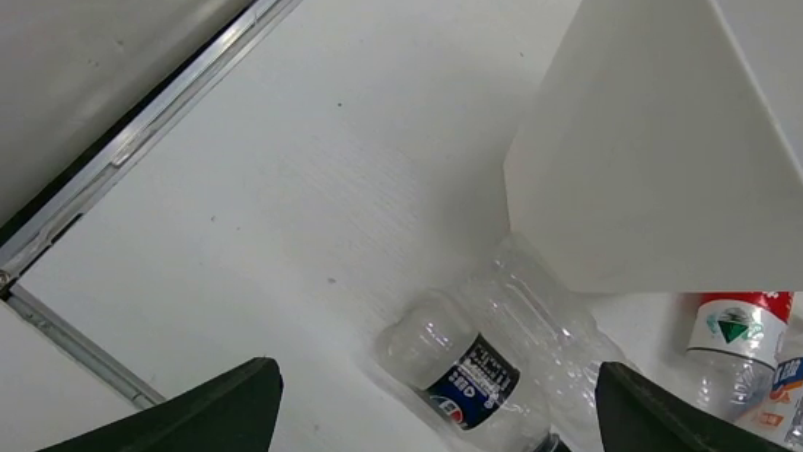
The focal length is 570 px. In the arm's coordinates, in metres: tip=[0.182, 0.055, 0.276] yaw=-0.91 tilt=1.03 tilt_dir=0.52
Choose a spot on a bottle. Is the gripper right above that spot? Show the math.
Bottle: pixel (435, 350)
Going straight down, the gripper lands at: (363, 378)
Error right in the image: about 0.041 m
Error up in the image: about 0.018 m
Image right, in the arm's axes = (cos(yaw), sin(yaw)) = (cos(-0.91), sin(-0.91)) = (0.614, -0.790)
Image up, in the arm's axes = (-sin(yaw), cos(yaw)) = (0.790, 0.614)
Move = error right * image right + error up * image up = 0.041 * (0.614, -0.790) + 0.018 * (0.790, 0.614) = (0.039, -0.021) m
New position = tip + move = (0.182, 0.055) + (0.039, -0.021) = (0.221, 0.034) m
Distance to move = sqrt(0.039^2 + (-0.021)^2) = 0.044 m
Lined up (within 0.02 m)? 0.044 >= 0.02, so no
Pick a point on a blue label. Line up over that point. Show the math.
Blue label: pixel (481, 382)
Going straight down, the gripper lands at: (363, 378)
Error right in the image: about 0.071 m
Error up in the image: about -0.003 m
Image right, in the arm's axes = (cos(yaw), sin(yaw)) = (cos(-0.91), sin(-0.91)) = (0.614, -0.790)
Image up, in the arm's axes = (-sin(yaw), cos(yaw)) = (0.790, 0.614)
Move = error right * image right + error up * image up = 0.071 * (0.614, -0.790) + (-0.003) * (0.790, 0.614) = (0.041, -0.058) m
New position = tip + move = (0.182, 0.055) + (0.041, -0.058) = (0.223, -0.003) m
Distance to move = sqrt(0.041^2 + (-0.058)^2) = 0.071 m
Lined up to begin with (within 0.02 m)? 0.071 >= 0.02, so no
